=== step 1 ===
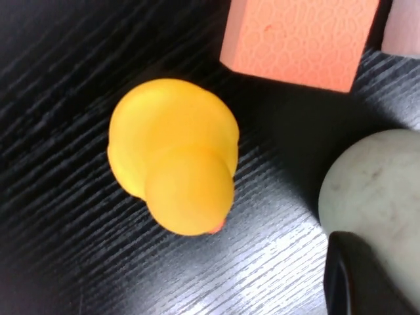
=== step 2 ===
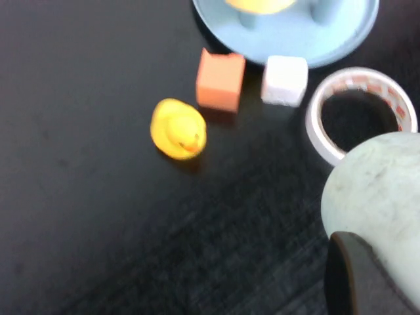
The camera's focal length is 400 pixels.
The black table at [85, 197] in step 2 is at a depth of 332 millimeters.
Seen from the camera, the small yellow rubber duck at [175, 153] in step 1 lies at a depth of 117 millimeters.
